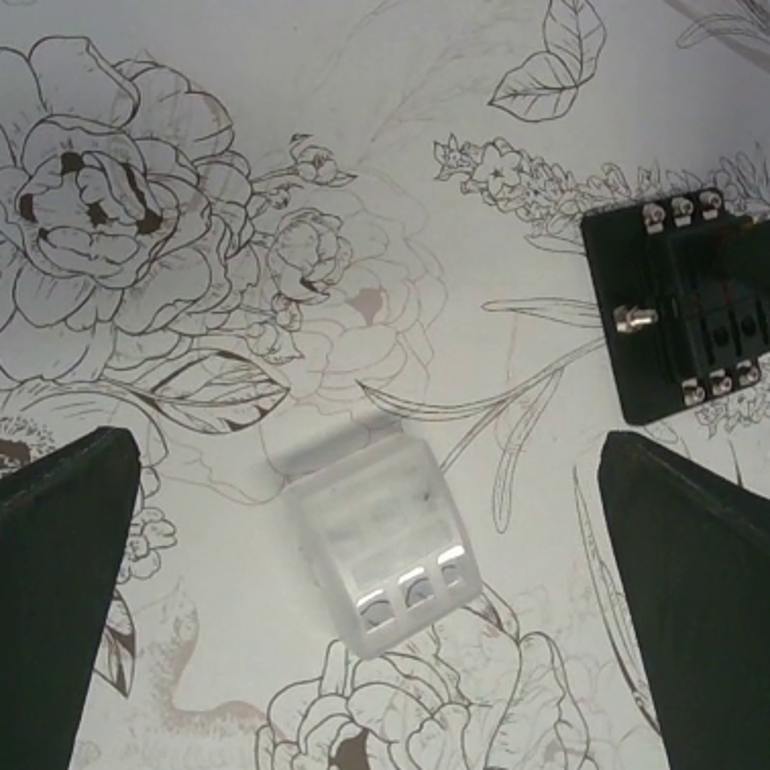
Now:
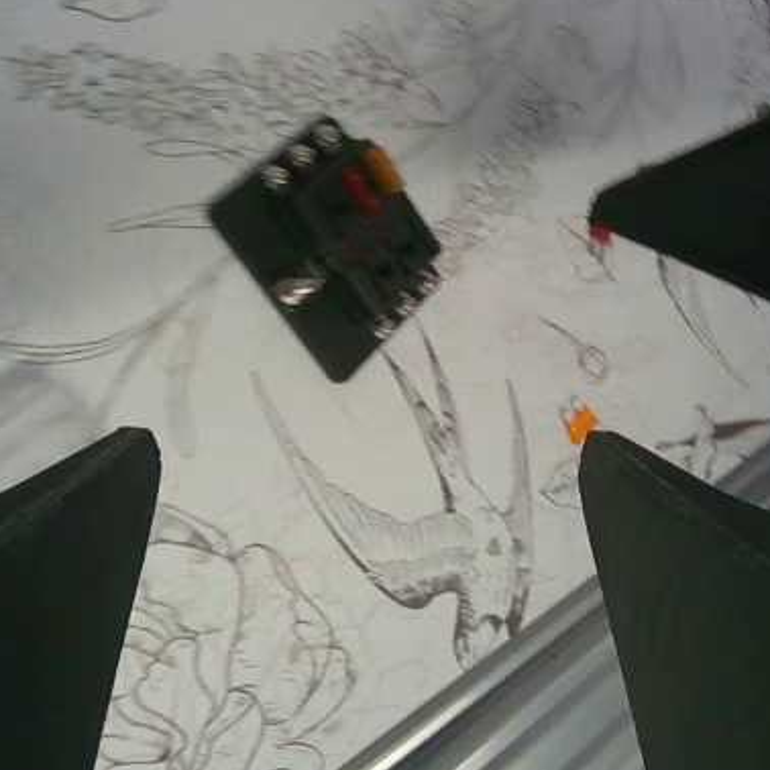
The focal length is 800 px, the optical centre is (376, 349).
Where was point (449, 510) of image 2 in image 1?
hidden
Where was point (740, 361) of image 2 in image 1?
out of view
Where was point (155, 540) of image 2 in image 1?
[458, 605]
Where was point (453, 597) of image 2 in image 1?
hidden
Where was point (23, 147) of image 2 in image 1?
[429, 221]
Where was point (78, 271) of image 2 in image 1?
[448, 340]
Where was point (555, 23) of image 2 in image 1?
out of view
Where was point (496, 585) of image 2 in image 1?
hidden
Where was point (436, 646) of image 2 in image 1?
out of view
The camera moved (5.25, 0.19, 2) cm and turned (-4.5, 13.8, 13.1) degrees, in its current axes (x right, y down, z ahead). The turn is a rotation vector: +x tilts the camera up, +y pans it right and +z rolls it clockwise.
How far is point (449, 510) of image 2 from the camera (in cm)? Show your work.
In image 1: hidden, so can't triangulate
Estimated depth ~ 34.6 cm
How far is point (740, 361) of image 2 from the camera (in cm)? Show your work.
In image 1: out of view, so can't triangulate
Estimated depth ~ 48.3 cm
